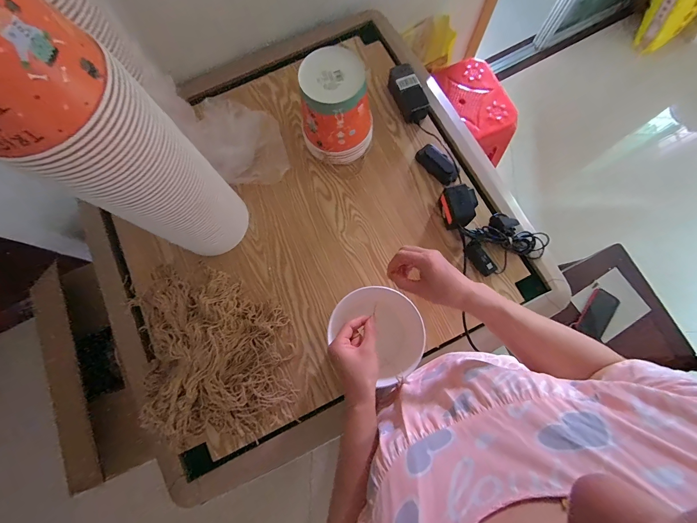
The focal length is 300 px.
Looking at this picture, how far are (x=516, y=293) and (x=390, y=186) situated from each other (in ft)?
1.186

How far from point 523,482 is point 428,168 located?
0.607 metres

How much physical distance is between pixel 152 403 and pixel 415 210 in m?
0.657

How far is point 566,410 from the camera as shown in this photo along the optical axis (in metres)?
0.271

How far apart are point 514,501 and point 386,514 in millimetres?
110

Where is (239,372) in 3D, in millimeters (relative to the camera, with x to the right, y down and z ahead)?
(-215, 218, 588)

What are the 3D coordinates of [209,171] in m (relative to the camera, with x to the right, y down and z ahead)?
(-0.256, -0.166, 0.552)

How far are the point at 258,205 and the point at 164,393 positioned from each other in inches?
16.63

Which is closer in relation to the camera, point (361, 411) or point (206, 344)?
point (361, 411)

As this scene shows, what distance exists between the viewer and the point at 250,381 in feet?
1.942

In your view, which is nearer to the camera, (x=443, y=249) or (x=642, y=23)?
(x=443, y=249)

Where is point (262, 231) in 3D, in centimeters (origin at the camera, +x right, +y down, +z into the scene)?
(-19.7, -6.8, 68.2)

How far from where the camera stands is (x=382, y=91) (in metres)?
0.748

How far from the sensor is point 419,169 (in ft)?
2.296

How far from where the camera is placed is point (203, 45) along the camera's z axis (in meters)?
0.846

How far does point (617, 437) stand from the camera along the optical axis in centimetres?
23.0

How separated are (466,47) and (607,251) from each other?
37.94 inches

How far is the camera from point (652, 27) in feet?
5.038

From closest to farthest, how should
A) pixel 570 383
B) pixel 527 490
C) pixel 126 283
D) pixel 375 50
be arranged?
pixel 527 490
pixel 570 383
pixel 126 283
pixel 375 50

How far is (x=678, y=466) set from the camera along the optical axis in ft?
0.652

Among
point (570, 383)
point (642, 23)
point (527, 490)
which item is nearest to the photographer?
point (527, 490)

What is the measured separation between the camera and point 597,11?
1417 mm

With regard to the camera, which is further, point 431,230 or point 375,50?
point 375,50
